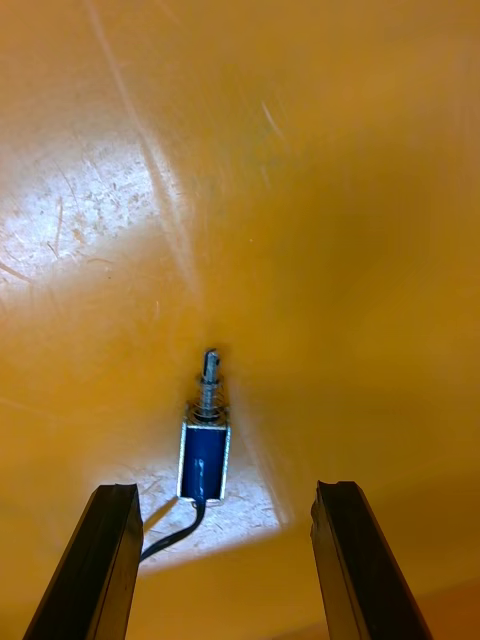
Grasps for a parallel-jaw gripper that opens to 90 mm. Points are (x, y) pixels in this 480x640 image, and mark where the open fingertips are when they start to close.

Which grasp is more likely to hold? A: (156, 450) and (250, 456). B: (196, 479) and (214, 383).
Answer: A

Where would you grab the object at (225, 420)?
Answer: [[149, 430], [260, 436]]

